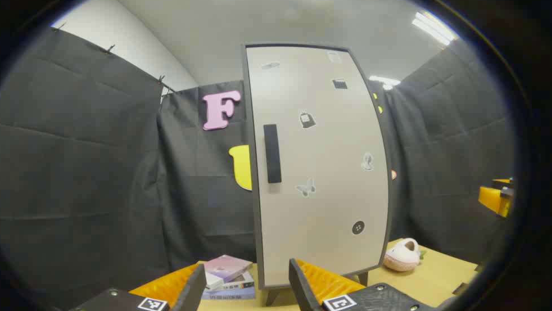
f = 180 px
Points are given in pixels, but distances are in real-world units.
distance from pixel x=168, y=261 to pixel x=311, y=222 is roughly 39in
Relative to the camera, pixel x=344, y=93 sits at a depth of 19in.
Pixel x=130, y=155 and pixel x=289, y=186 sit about 37in from each other.
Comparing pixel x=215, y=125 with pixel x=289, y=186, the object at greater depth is pixel x=215, y=125.
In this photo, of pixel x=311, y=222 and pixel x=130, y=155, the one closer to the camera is pixel x=311, y=222.
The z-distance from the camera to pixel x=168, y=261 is 31in.
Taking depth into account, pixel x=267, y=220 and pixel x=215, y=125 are 39in apart.
